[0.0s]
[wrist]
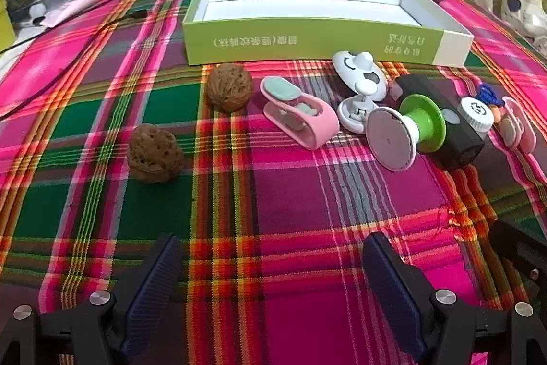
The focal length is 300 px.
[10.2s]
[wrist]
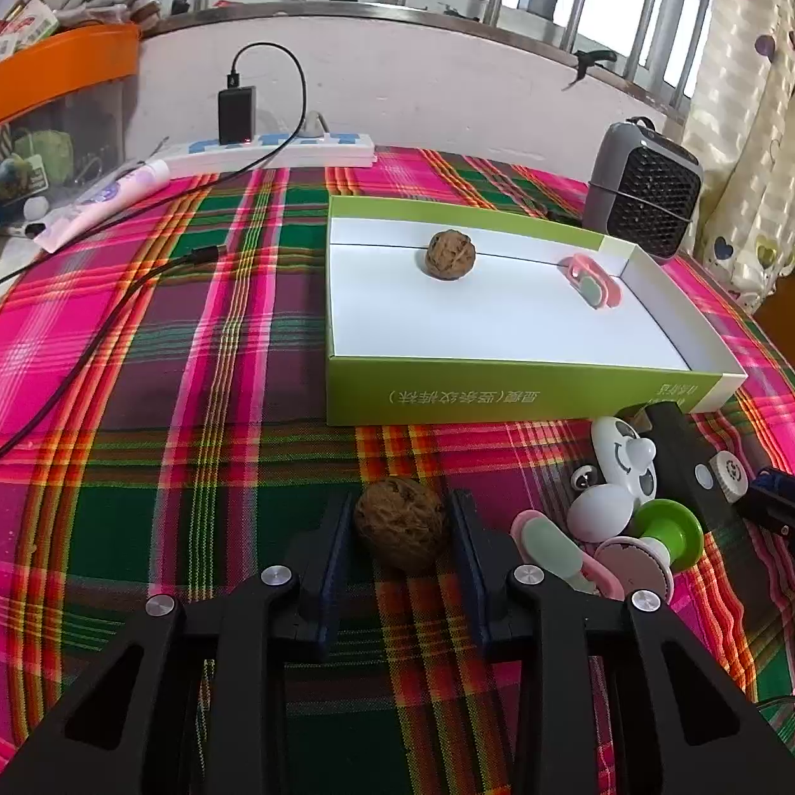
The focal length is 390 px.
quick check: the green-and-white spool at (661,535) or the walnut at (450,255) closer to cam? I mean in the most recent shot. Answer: The green-and-white spool.
